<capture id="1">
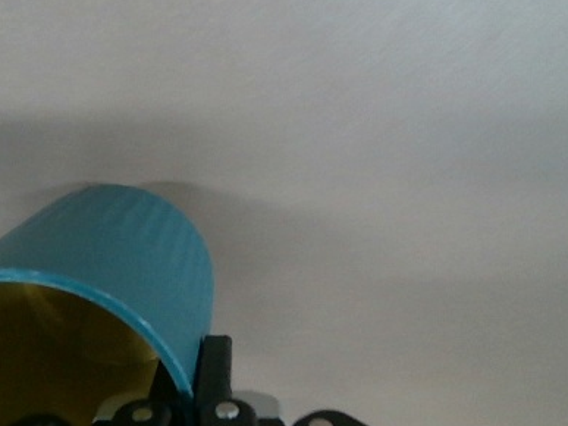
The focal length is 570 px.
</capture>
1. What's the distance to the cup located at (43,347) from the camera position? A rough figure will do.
approximately 207mm
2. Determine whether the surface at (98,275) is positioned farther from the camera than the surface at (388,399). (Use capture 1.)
no
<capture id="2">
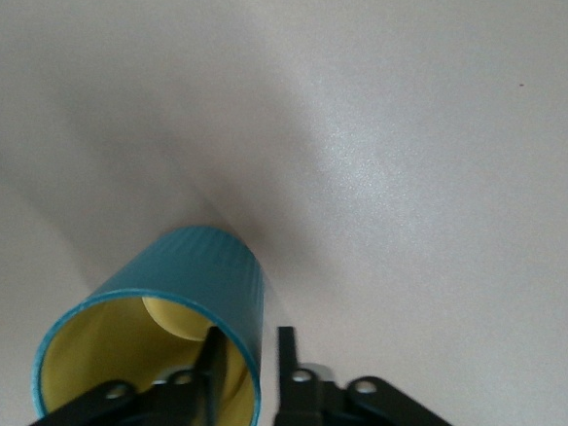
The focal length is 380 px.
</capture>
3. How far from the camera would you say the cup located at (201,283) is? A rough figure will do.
approximately 140mm
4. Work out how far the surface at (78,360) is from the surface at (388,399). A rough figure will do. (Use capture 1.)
approximately 136mm
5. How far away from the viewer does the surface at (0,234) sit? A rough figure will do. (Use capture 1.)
approximately 231mm
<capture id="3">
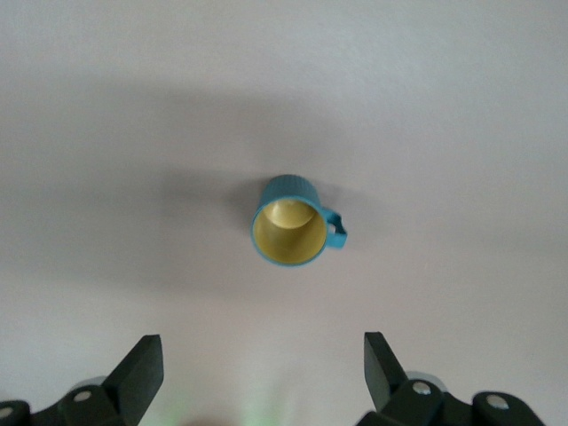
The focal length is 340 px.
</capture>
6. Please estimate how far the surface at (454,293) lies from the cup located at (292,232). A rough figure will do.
approximately 256mm
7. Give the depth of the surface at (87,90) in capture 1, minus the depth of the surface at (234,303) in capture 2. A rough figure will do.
75mm
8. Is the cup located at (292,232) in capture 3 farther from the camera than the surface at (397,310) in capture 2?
yes
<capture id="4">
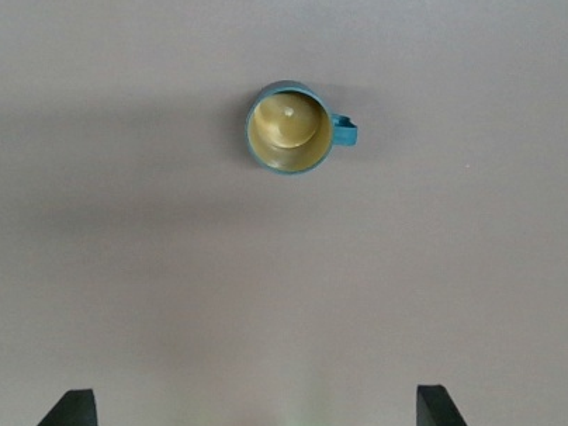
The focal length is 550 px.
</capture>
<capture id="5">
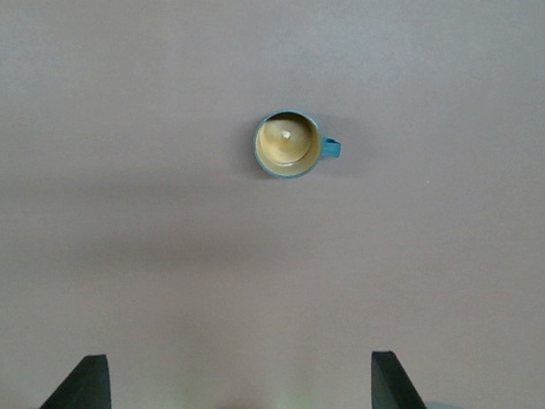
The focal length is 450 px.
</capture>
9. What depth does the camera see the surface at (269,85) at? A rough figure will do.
approximately 603mm
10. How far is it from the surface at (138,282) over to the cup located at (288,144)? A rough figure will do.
approximately 304mm
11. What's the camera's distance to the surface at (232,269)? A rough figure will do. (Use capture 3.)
approximately 487mm
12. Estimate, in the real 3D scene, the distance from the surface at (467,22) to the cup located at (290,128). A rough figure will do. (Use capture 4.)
approximately 216mm
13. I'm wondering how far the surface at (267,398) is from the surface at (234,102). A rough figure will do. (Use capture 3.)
approximately 478mm
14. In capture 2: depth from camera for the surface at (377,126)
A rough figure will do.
approximately 202mm
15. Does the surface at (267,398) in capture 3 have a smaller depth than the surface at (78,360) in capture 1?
no
